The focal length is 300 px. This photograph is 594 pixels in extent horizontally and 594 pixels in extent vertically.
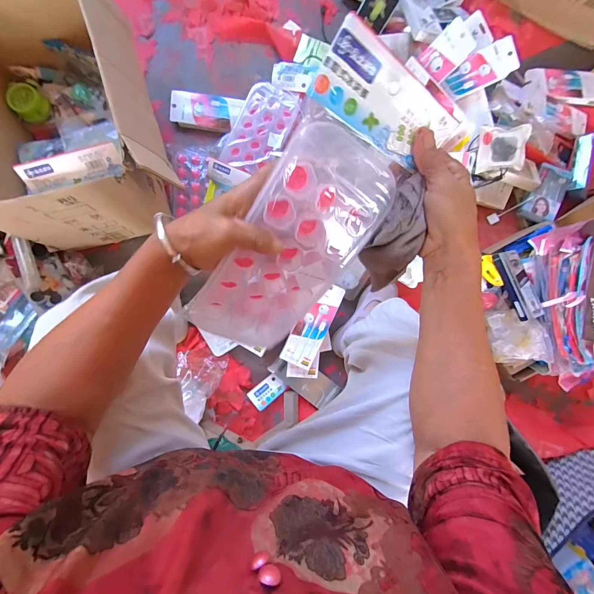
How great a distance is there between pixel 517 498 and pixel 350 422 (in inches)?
6.88

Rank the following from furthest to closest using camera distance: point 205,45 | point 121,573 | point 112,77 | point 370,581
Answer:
point 205,45
point 112,77
point 370,581
point 121,573

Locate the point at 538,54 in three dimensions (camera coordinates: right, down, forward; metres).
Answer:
(0.659, -0.661, 0.812)

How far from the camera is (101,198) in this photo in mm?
513

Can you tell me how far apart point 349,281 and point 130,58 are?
0.624m

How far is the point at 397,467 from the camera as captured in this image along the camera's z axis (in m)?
0.331

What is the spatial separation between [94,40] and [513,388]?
3.898 feet

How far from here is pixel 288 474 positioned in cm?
27.9

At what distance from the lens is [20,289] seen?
2.067 ft

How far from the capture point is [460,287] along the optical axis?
0.282 metres

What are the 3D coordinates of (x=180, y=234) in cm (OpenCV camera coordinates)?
(-9.9, -5.3, 25.2)

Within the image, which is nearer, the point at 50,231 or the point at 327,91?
the point at 327,91

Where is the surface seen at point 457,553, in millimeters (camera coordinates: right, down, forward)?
(107, 172, 200)

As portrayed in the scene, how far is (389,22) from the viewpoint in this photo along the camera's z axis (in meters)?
0.706

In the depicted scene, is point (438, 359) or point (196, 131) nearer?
point (438, 359)

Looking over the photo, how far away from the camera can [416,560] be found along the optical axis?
0.608 feet

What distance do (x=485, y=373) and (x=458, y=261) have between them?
10.5 centimetres

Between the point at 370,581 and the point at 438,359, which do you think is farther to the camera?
the point at 438,359

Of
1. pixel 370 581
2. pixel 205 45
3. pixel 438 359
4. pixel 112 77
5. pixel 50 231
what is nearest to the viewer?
pixel 370 581

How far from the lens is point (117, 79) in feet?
1.650

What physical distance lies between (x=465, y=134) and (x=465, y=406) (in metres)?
0.674

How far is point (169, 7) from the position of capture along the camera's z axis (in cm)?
75.2

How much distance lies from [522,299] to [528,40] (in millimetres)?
744
